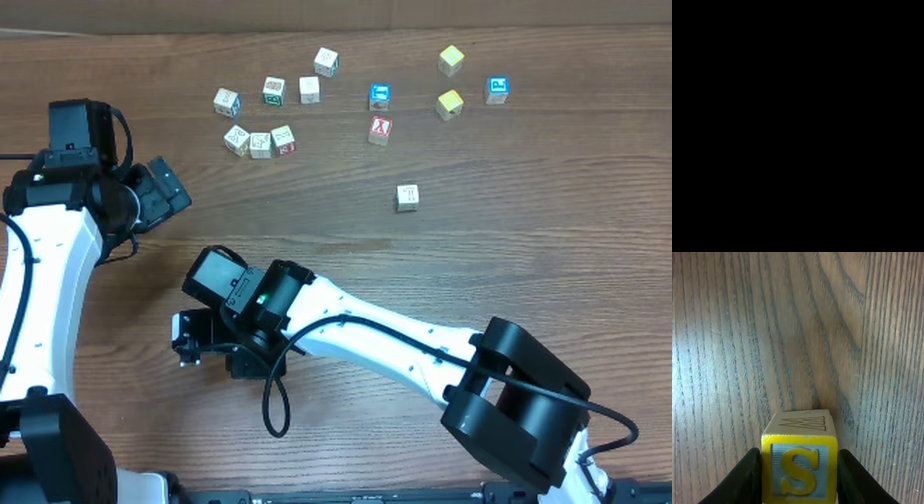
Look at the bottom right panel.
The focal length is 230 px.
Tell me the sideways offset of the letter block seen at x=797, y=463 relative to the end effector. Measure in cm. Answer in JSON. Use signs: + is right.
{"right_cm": -0.3}
